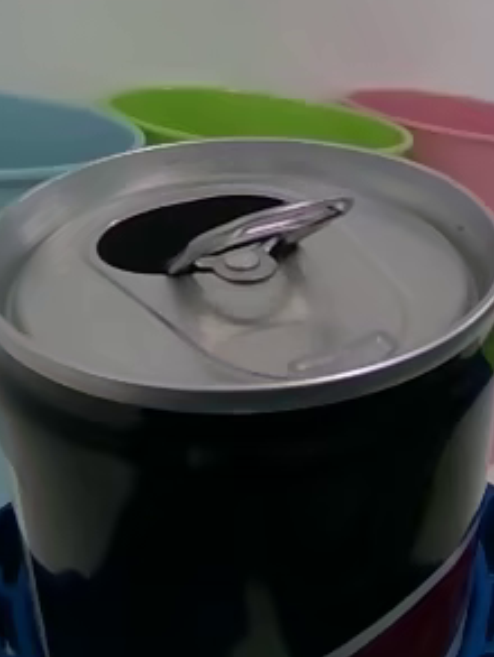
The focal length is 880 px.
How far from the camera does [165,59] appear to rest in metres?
0.506

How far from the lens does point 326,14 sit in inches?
22.02

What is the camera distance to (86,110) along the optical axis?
423 millimetres

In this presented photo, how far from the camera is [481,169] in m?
0.499

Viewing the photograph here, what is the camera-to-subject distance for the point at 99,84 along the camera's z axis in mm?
488

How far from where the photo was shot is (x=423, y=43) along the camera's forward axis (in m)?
0.621

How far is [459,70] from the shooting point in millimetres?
655

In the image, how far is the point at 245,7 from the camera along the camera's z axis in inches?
20.57
